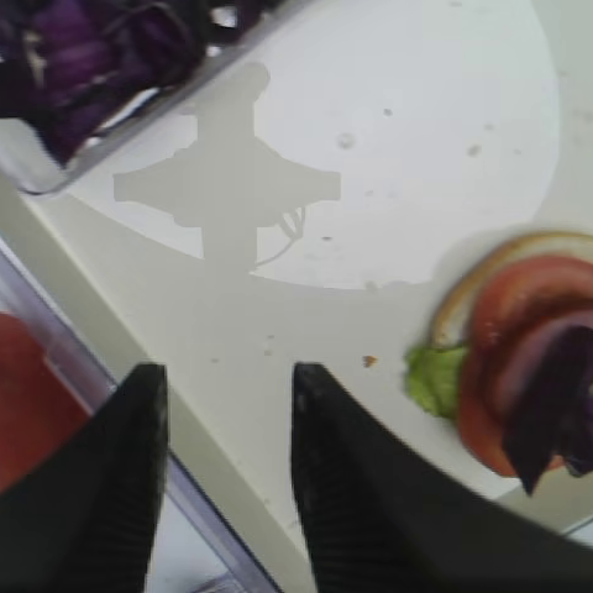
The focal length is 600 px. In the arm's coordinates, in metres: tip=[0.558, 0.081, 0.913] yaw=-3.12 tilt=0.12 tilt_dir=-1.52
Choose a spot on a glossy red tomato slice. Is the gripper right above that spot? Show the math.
Glossy red tomato slice: pixel (0, 410)
Going straight down, the gripper lands at: (226, 260)
Offset right in the picture ≈ -0.077 m
Offset up in the picture ≈ -0.040 m
Picture right, in the arm's axes = (cos(yaw), sin(yaw)) = (cos(-3.12), sin(-3.12)) = (-1.000, -0.022)
Picture up, in the arm's axes = (-sin(yaw), cos(yaw)) = (0.022, -1.000)
Move = offset right × picture right + offset up × picture up = -0.077 × (-1.000, -0.022) + (-0.040) × (0.022, -1.000) = (0.076, 0.042) m
Goal = tip + move = (0.558, 0.081) + (0.076, 0.042) = (0.634, 0.123) m
Length of the move = √(0.076² + 0.042²) = 0.087 m
Lined up (within 0.02 m)? 0.087 ≥ 0.02, so no
